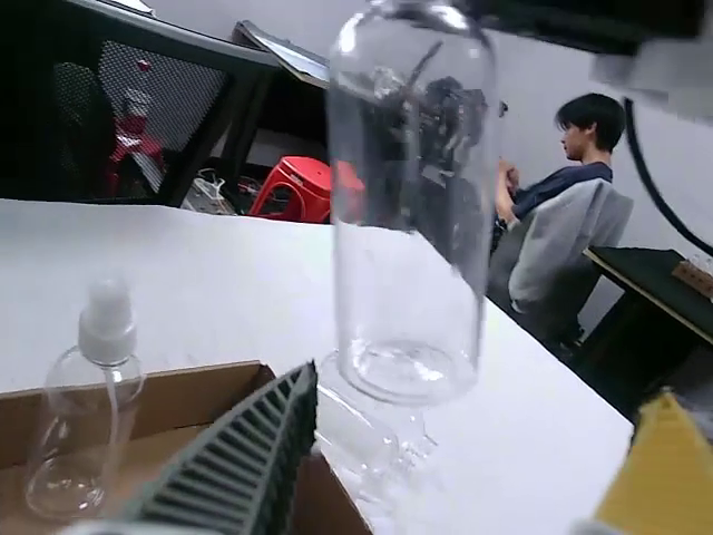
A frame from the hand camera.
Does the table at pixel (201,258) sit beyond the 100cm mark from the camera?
No
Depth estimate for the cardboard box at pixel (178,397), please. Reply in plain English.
In camera coordinates, the cardboard box at pixel (178,397) has a depth of 30.9cm.
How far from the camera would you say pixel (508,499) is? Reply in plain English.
Pixel (508,499) sits 41.3cm from the camera.
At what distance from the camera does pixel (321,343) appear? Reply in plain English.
From where the picture was taken, pixel (321,343) is about 48.0cm away.
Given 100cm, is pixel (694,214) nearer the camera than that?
No
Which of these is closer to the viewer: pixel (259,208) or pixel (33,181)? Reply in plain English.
Comparing how far pixel (259,208) and pixel (33,181) are from the camera, the nearer is pixel (33,181).
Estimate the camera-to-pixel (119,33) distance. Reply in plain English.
The distance from the camera to pixel (119,33) is 43.8cm.
